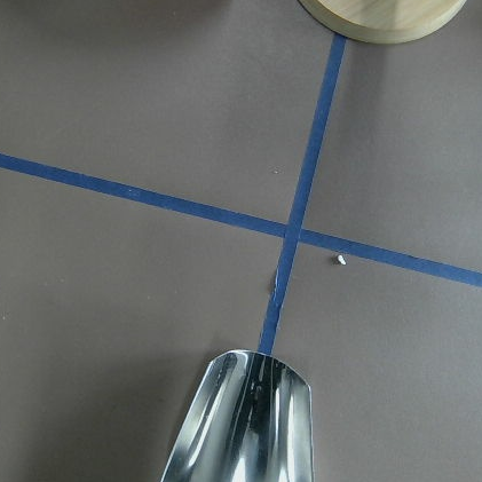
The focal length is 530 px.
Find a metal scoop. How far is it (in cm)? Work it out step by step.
Position in the image: (239, 473)
Endpoints: (176, 440), (310, 440)
Size in the image = 310 - 176 = 134 px
Actual size ≈ 8.9 cm
Depth = focal length × actual size / size in the image = 530 × 8.9 / 134 = 35.2 cm
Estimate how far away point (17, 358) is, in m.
0.372
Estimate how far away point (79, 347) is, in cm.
37.3
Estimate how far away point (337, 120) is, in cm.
39.6
